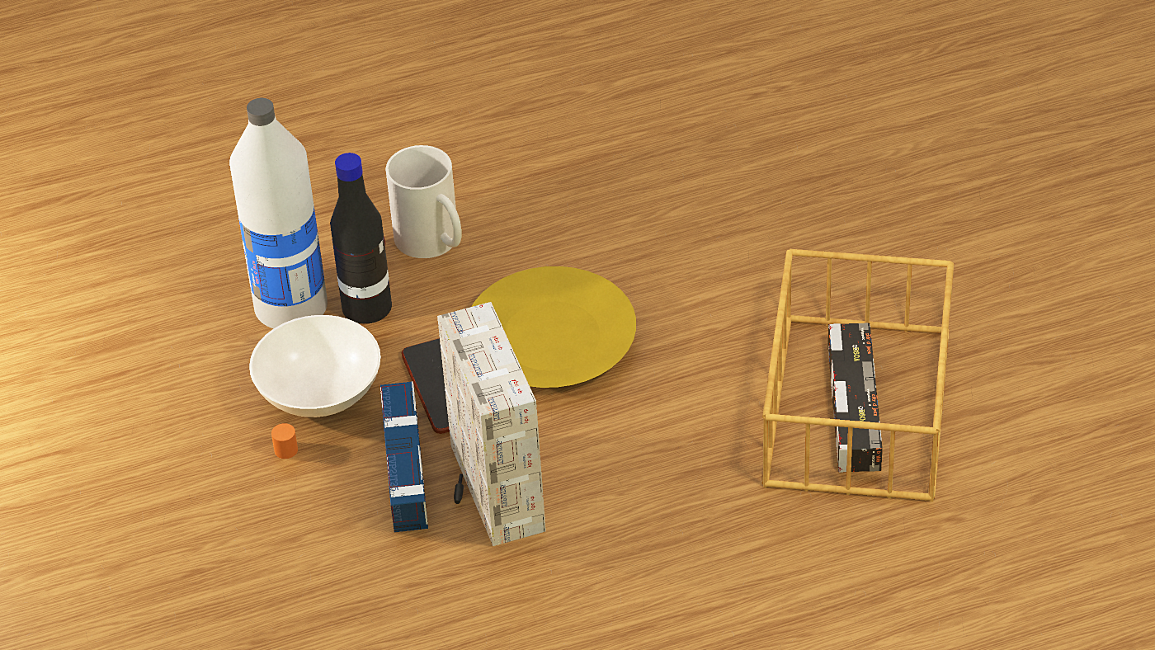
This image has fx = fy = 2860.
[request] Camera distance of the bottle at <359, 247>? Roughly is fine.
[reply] About 11 feet
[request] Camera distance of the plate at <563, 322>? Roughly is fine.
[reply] About 11 feet
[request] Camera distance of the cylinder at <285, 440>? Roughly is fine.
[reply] About 11 feet
